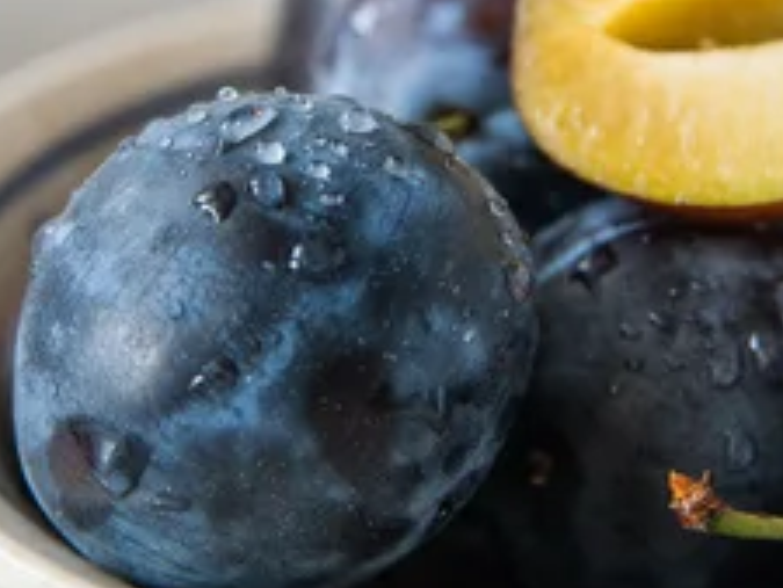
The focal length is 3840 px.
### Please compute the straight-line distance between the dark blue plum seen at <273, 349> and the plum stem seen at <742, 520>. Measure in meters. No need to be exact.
~0.04 meters

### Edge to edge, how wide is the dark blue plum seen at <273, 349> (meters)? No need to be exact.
~0.04 meters

